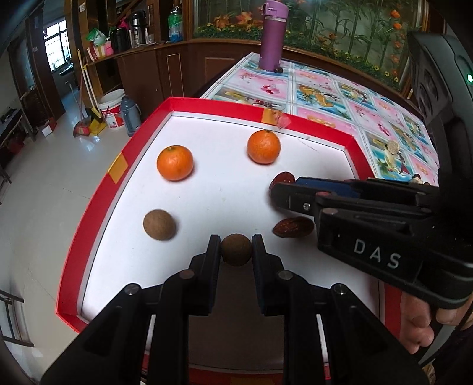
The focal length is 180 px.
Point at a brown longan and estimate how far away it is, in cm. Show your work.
Location: (236, 249)
Opposite edges: (236, 233), (236, 266)
Apparent size = 266 - 233 = 33 px
Real size ~ 2.1 cm
Depth = focal length * real size / apparent size = 180 * 2.1 / 33 = 11.5 cm
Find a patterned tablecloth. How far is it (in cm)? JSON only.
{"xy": [325, 89], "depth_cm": 38.2}
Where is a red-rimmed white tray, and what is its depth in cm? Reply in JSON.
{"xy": [124, 154], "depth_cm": 14.4}
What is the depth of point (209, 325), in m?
0.097
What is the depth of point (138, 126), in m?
1.335
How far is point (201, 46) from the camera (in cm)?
97.4
